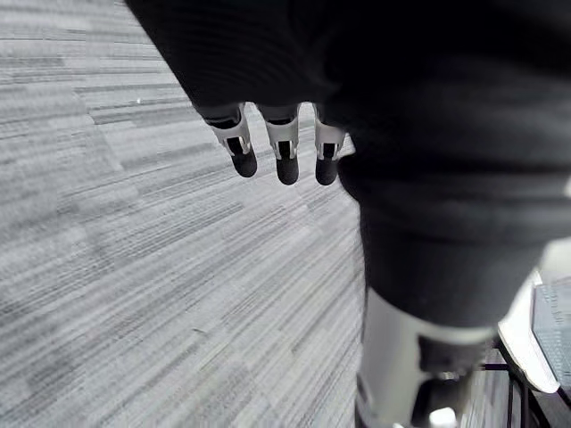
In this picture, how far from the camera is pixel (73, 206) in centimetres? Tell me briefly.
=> 46.3 centimeters from the camera.
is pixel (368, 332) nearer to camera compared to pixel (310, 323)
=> yes
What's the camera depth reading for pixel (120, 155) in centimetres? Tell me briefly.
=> 53.9 centimeters or so.
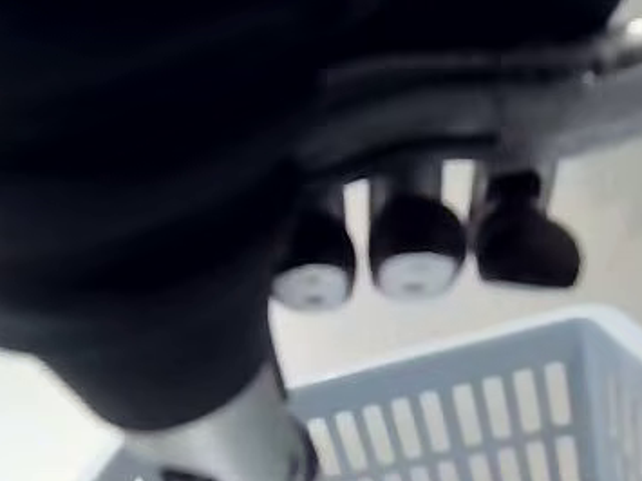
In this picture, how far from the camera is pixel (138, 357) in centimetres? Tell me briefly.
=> 7.0 centimeters from the camera.
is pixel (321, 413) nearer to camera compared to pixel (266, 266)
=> no
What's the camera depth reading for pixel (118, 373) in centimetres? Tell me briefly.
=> 7.1 centimeters or so.
